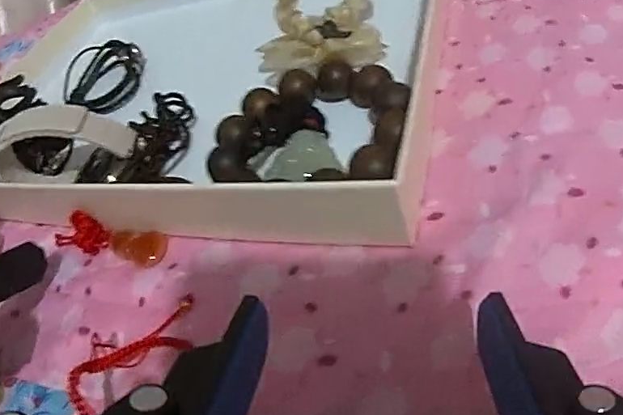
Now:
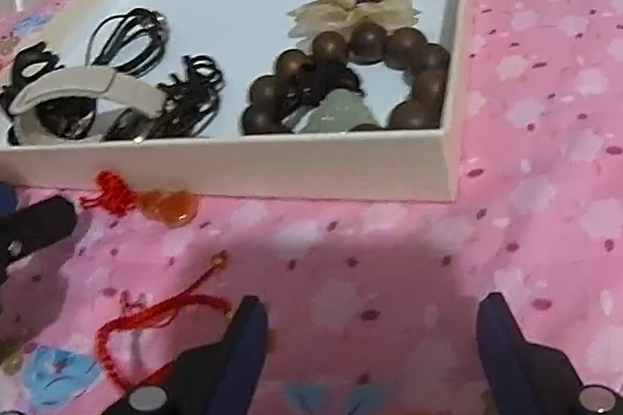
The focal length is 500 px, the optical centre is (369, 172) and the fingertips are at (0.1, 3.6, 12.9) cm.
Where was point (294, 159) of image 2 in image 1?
[257, 204]
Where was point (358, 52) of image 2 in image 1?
[324, 89]
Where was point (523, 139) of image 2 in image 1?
[485, 181]
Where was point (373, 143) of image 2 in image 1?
[329, 190]
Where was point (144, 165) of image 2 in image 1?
[115, 206]
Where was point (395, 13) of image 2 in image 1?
[362, 48]
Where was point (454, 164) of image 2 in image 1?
[413, 209]
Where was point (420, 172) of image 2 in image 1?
[377, 218]
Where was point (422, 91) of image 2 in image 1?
[383, 134]
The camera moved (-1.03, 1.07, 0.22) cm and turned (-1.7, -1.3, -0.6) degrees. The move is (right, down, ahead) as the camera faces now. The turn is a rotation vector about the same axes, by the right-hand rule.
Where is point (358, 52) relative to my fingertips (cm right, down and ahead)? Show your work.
In image 1: (324, 89)
Lens distortion: small
With the camera's turn undone = (324, 89) rotated by (1.7, 1.3, 0.6) degrees = (336, 73)
Parallax in x = 336 - 358 = -22 px
Pixels from centre = 336 - 369 = -33 px
Depth = (focal length * move right - pixels from centre * move ahead) / parallax = (500 * (-1.03) - (-33) * 0.22) / (-22) = (-515 - (-7.26)) / (-22) = -507.74 / (-22) = 23.1 cm
Right of the camera: about -0.5 cm
Down from the camera: about -5.7 cm
From the fingertips = (right, down, depth) - fingertips = (-0.5, -5.7, 23.1) - (0.1, 3.6, 12.9) = (-0.6, -9.3, 10.2) cm
Between the fingers? no
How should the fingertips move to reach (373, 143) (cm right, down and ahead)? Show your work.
In image 1: (329, 190)
Lens distortion: small
With the camera's turn undone = (329, 190) rotated by (1.7, 1.3, 0.6) degrees = (340, 175)
Parallax in x = 340 - 373 = -33 px
Pixels from centre = 340 - 369 = -29 px
Depth = (focal length * move right - pixels from centre * move ahead) / parallax = (500 * (-1.03) - (-29) * 0.22) / (-33) = (-515 - (-6.38)) / (-33) = -508.62 / (-33) = 15.4 cm
Right of the camera = (x - centre x) * depth / focal length = (373 - 369) * 15.4 / 500 = 0.1 cm
Down from the camera = (y - centre y) * depth / focal length = (143 - 172) * 15.4 / 500 = -0.9 cm
From the fingertips = (right, down, depth) - fingertips = (0.1, -0.9, 15.4) - (0.1, 3.6, 12.9) = (0.0, -4.5, 2.5) cm
Between the fingers? no
